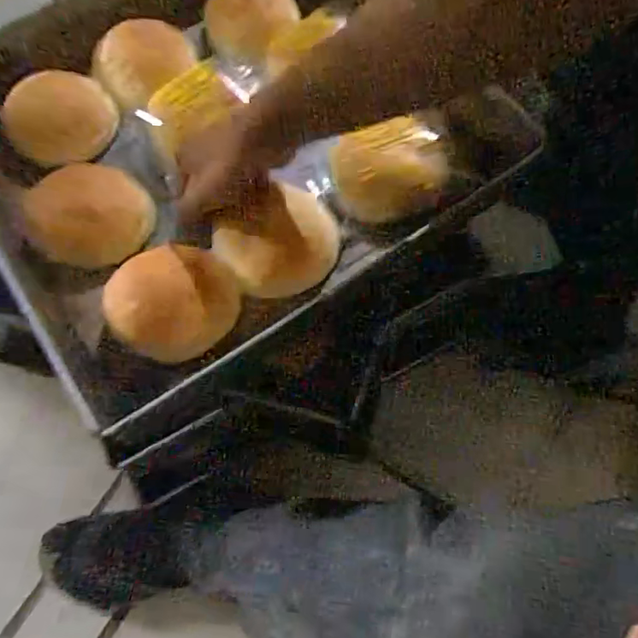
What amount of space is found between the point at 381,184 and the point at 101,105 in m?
0.290

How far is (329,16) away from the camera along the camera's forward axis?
53.8 cm

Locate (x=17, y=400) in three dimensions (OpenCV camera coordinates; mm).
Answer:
(-480, 130, 896)

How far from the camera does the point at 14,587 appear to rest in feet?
2.376

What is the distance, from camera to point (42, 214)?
48.0 cm

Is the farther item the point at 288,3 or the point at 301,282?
the point at 288,3

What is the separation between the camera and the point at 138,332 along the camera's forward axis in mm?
431

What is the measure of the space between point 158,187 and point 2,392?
0.538 m

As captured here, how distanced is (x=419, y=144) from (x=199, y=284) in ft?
0.707

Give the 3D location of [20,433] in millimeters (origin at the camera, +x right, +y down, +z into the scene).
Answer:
(-464, 177, 873)

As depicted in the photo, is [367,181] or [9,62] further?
[9,62]

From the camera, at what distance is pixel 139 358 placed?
43.6 centimetres

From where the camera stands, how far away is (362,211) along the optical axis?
1.593 ft

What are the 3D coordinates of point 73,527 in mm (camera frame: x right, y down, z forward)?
(-269, 228, 616)

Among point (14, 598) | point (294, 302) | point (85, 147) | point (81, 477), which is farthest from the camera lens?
point (81, 477)

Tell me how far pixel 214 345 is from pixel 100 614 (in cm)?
40.5

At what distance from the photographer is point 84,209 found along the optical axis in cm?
49.2

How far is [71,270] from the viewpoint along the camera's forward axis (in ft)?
1.604

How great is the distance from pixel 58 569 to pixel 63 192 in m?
0.405

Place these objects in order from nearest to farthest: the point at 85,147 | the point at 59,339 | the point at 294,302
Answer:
the point at 59,339 < the point at 294,302 < the point at 85,147

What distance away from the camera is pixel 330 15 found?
0.536 m

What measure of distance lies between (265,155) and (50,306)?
0.205 metres
